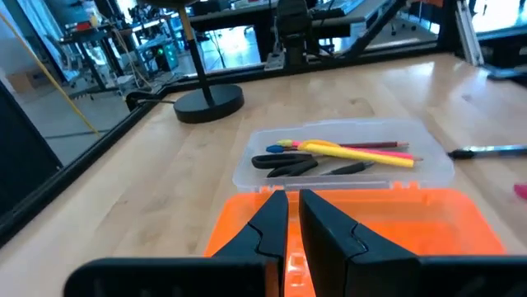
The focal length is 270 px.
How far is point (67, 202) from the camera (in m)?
0.38
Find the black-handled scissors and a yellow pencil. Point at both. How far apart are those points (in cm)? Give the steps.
Black-handled scissors: pixel (288, 164), depth ≈ 33.1 cm
Yellow pencil: pixel (344, 153), depth ≈ 32.4 cm
Gap across the image ≈ 6.9 cm
Depth gap = 33.1 − 32.4 = 0.7 cm
Straight-line distance = √(gap across the image² + depth gap²) = √(6.9² + 0.7²) = 6.9 cm
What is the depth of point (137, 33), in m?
3.79
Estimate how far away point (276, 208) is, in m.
0.09
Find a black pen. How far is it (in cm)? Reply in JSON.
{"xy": [502, 151], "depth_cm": 29.4}
